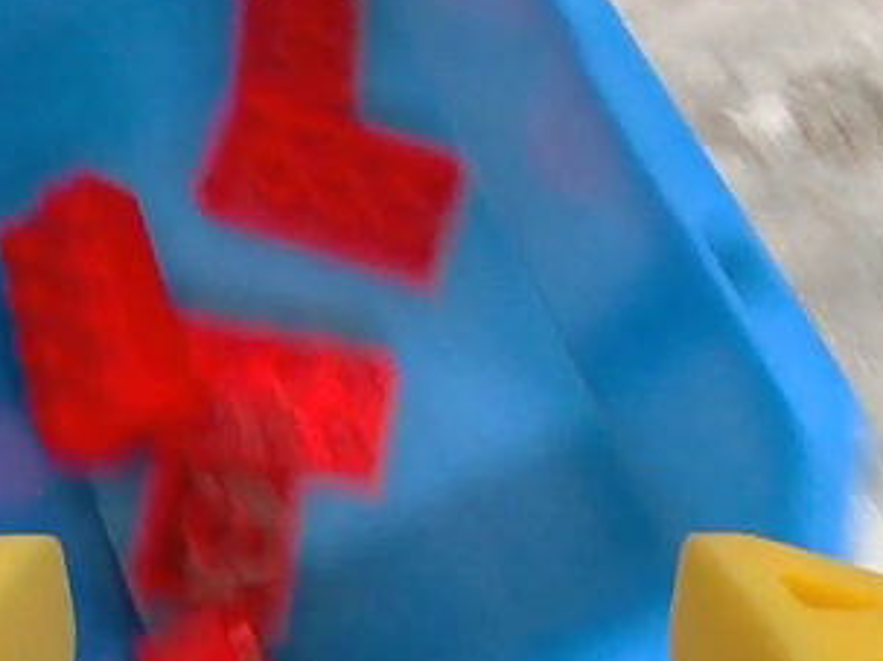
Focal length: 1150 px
<question>The red lego located at [351, 190], length end to end? Round it.</question>
<answer>close to 6cm</answer>
<question>Can you estimate how wide the red lego located at [351, 190] actually is? Round it.</question>
<answer>Close to 3cm.</answer>
<question>distance from camera to the red lego located at [351, 190]? Round it.</question>
<answer>It's 29cm away.</answer>
